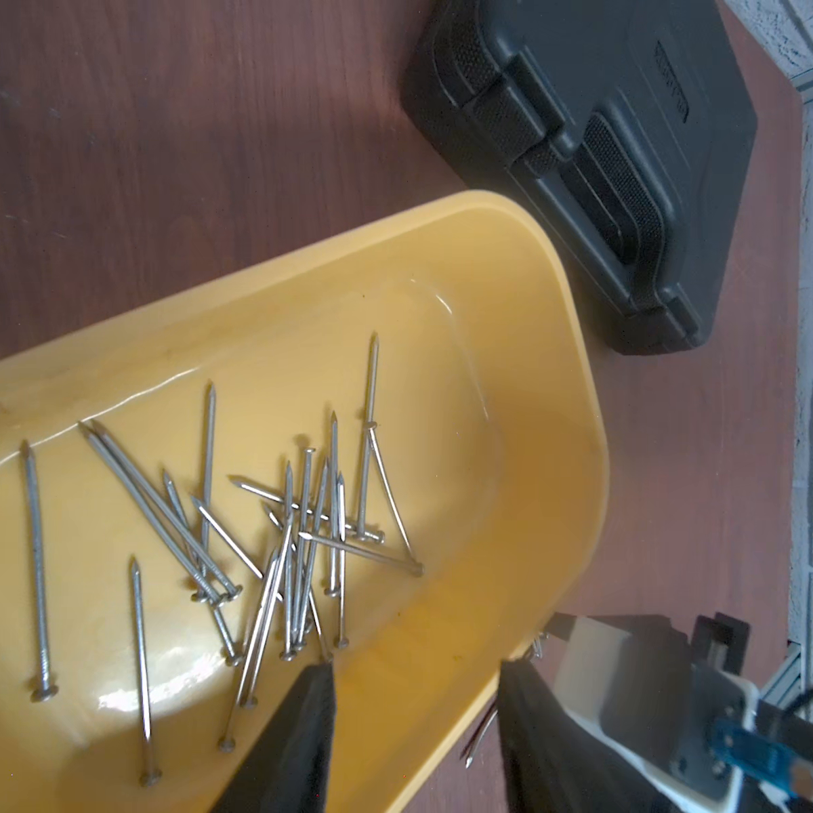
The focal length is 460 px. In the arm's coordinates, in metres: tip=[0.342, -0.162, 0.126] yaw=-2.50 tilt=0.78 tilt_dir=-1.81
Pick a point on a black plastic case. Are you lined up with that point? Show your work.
Black plastic case: pixel (581, 106)
Spot straight below the gripper: (253, 552)
Gap right in the picture ≈ 0.121 m
Gap up in the picture ≈ 0.178 m
Picture right, in the arm's axes = (cos(yaw), sin(yaw)) = (cos(-2.50), sin(-2.50)) = (-0.801, -0.598)
Picture up, in the arm's axes = (-sin(yaw), cos(yaw)) = (0.598, -0.801)
Move = gap right × picture right + gap up × picture up = 0.121 × (-0.801, -0.598) + 0.178 × (0.598, -0.801) = (0.010, -0.215) m
Goal = tip + move = (0.342, -0.162) + (0.010, -0.215) = (0.352, -0.377) m
Length of the move = √(0.010² + (-0.215)²) = 0.215 m
Lined up (within 0.02 m)? 0.215 ≥ 0.02, so no
